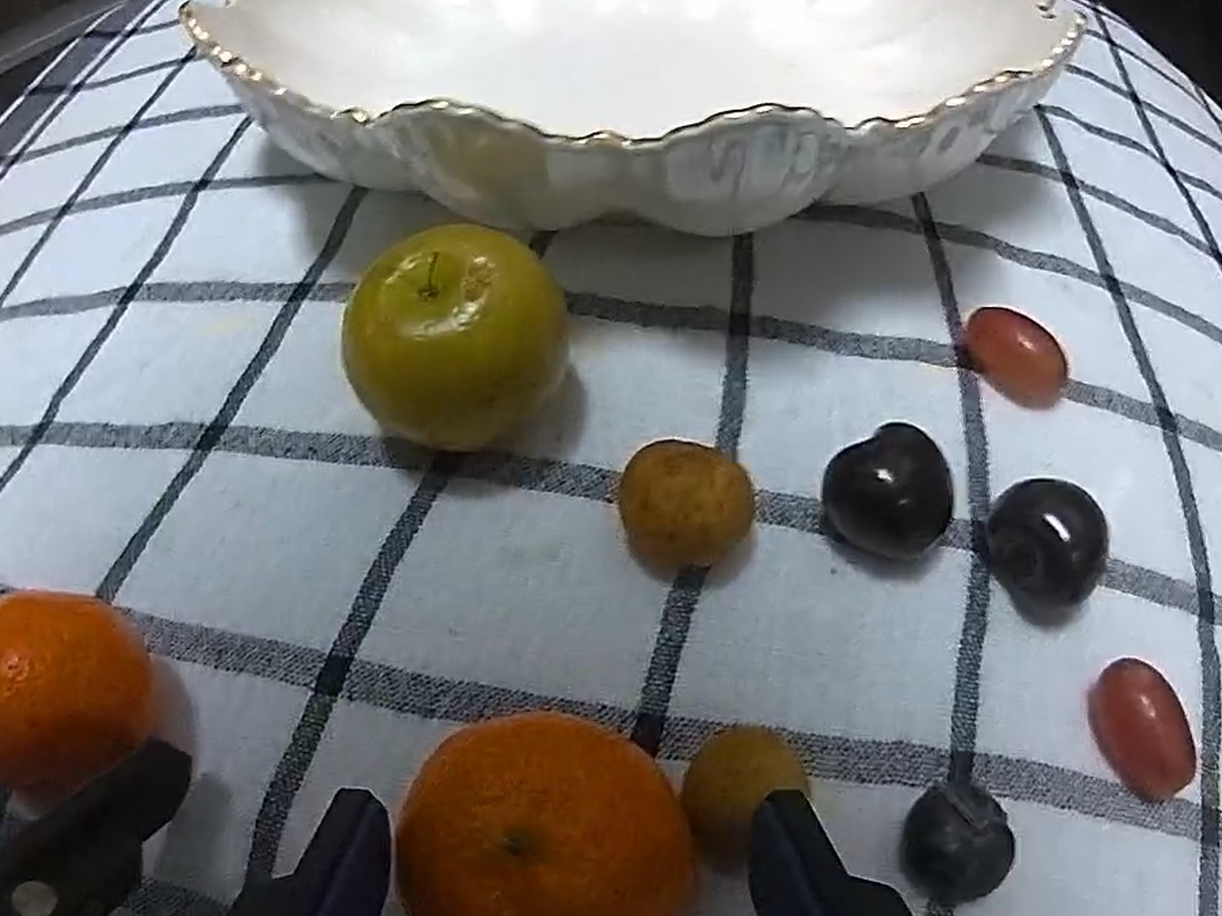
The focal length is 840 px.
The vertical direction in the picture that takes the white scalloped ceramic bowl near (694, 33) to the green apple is down.
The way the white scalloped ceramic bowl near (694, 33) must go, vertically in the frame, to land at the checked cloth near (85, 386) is down.
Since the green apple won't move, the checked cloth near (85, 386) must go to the right in the image to meet it.
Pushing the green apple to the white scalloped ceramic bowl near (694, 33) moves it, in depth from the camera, farther
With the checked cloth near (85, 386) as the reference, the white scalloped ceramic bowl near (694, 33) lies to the right in the picture.
